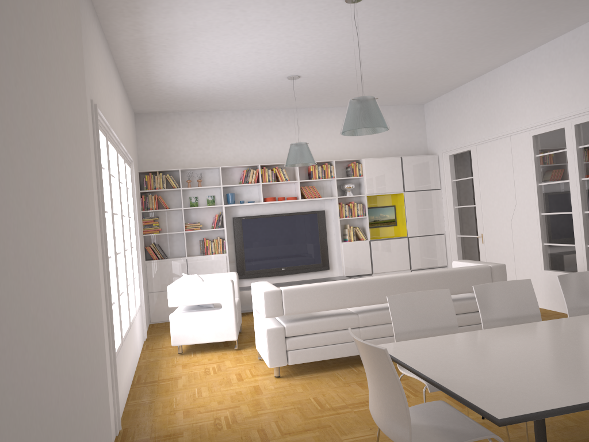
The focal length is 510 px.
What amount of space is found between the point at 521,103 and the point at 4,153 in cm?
720

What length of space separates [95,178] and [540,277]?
595 centimetres

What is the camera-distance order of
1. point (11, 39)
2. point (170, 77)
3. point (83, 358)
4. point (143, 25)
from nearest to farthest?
1. point (11, 39)
2. point (83, 358)
3. point (143, 25)
4. point (170, 77)

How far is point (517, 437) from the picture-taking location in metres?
3.26

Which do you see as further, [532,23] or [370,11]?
[532,23]

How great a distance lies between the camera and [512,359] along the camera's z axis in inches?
99.9

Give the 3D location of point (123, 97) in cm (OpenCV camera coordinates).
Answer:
(-224, -148, 668)

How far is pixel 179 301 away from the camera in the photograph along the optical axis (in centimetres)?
601

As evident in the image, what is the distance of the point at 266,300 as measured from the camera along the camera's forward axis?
481cm

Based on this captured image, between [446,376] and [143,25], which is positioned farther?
[143,25]

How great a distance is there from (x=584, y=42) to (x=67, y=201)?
245 inches

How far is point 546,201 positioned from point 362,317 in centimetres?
349

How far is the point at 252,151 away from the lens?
908cm

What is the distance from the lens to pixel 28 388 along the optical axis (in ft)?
4.11

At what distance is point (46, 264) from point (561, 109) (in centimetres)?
655

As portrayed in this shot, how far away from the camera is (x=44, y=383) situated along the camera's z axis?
1387 millimetres

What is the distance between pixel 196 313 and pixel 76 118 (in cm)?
417

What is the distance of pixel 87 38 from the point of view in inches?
154

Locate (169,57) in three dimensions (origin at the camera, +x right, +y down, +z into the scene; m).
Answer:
(-1.45, -1.78, 5.95)

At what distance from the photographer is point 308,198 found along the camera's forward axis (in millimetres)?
8955

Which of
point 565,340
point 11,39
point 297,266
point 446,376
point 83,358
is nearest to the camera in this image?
point 11,39

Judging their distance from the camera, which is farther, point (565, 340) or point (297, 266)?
point (297, 266)

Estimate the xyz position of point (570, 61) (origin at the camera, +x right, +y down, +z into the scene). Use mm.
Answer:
(3362, -1816, 6217)
